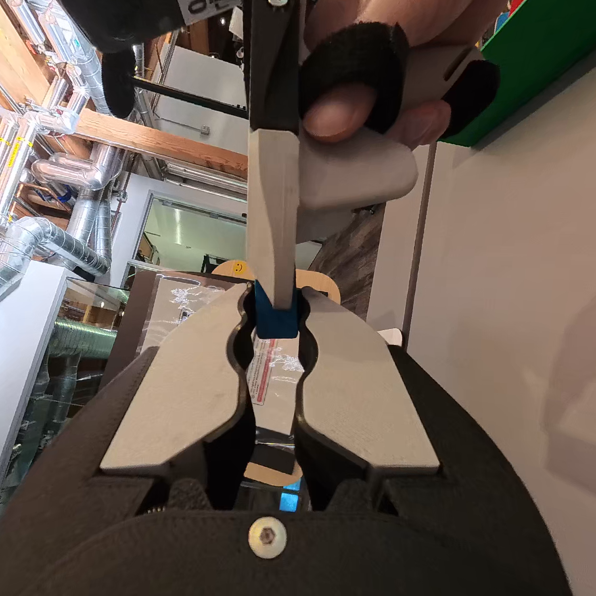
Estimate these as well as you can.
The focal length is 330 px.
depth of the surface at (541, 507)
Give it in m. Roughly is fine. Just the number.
0.27
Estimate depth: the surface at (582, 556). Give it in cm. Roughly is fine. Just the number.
24
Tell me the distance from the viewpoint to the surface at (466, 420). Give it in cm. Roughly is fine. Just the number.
7
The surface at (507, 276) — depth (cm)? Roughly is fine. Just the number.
38
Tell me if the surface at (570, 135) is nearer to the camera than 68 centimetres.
yep
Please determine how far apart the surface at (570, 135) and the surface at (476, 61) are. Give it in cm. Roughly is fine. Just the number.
29
